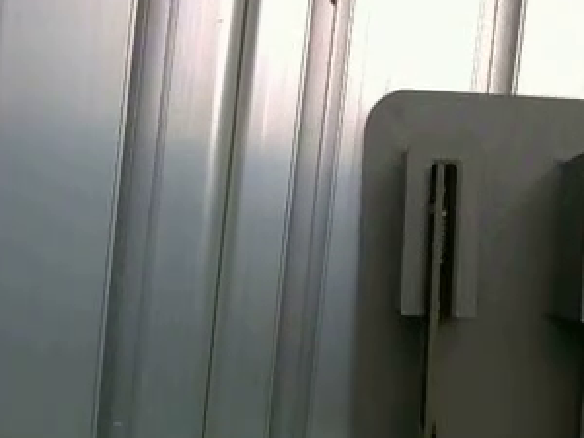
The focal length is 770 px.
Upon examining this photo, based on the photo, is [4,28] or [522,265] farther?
[4,28]

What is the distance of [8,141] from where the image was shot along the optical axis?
0.619 ft

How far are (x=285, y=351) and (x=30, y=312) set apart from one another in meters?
0.059

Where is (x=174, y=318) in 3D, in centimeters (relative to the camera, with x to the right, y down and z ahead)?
(-2.7, 2.3, 18.2)

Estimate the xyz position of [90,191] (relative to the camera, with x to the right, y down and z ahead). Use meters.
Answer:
(-0.045, -0.006, 0.186)

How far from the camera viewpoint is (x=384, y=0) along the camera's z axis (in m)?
0.182

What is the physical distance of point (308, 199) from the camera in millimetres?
180

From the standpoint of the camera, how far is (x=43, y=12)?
190 mm

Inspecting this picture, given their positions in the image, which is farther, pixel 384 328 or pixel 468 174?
pixel 384 328

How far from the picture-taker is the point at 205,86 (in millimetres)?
185

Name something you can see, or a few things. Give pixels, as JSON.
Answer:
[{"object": "edge-on ram", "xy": [435, 396]}]

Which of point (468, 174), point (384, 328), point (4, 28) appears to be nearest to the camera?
point (468, 174)

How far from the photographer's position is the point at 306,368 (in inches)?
6.99

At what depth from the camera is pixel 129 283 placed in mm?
184

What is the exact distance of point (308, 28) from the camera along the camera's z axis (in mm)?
184

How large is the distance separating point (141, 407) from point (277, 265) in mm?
45

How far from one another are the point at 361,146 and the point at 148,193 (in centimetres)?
5.0
